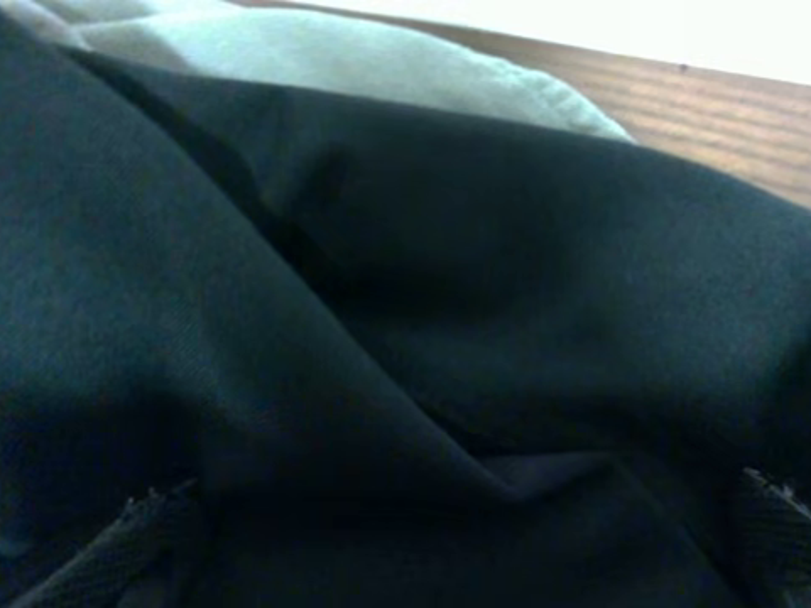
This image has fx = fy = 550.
For the jaws to point directly at the black cloth at pixel x=462, y=330, the camera frame direction is up.
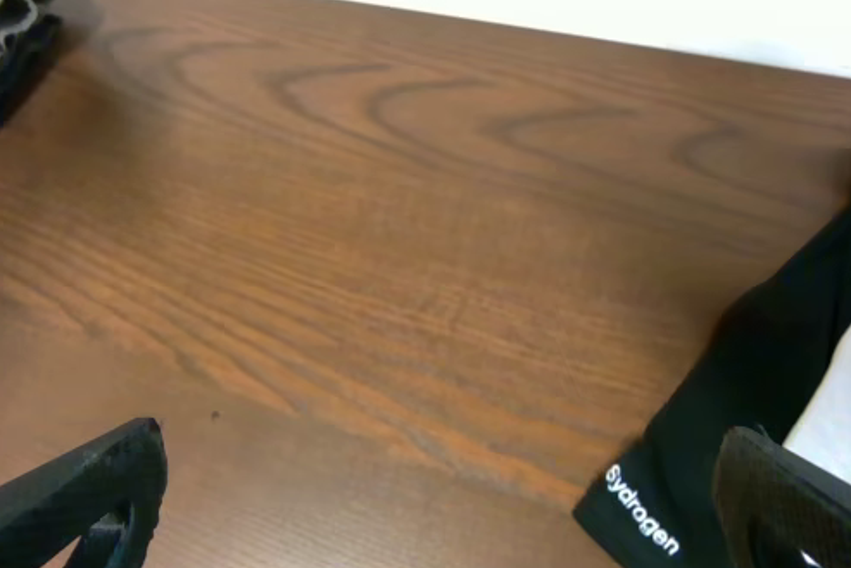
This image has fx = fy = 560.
For the jaws to point directly at the black cloth at pixel x=646, y=515, the camera frame direction is down.
